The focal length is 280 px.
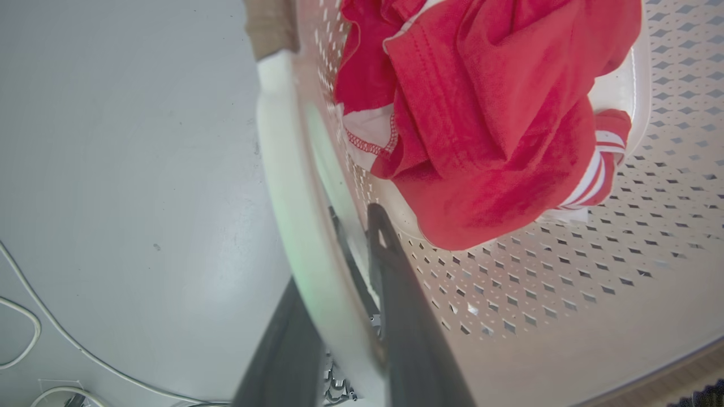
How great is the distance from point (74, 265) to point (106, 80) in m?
0.277

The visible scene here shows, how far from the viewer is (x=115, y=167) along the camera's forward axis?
423 millimetres

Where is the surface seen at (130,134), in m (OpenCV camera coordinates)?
(-0.357, -0.095, 0.418)

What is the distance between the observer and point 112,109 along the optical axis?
0.407m

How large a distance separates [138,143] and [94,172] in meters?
0.085

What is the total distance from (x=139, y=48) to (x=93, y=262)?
1.044 ft

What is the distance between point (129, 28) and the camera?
1.256ft

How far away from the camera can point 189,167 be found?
0.417m

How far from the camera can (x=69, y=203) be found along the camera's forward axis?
1.359 ft

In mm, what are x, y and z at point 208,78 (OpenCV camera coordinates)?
(-231, -176, 414)

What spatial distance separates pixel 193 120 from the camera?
421 mm

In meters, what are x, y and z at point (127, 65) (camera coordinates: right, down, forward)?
(-0.346, -0.192, 0.396)

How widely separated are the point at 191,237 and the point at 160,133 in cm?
18.0

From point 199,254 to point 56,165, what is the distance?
0.956 feet

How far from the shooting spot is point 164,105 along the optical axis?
0.415 metres

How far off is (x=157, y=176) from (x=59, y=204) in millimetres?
164

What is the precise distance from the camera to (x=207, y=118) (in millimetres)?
422

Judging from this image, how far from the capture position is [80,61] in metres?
0.385
